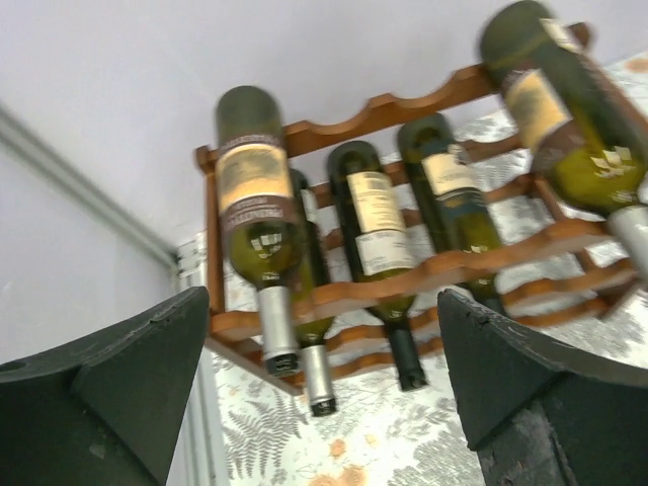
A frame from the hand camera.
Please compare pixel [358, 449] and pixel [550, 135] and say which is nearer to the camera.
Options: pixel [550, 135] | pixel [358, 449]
pixel [550, 135]
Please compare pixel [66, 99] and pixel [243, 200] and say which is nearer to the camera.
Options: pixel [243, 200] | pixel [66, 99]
pixel [243, 200]
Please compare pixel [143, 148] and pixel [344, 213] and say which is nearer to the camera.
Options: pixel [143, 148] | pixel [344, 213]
pixel [344, 213]
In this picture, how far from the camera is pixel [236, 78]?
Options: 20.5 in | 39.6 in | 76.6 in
20.5 in
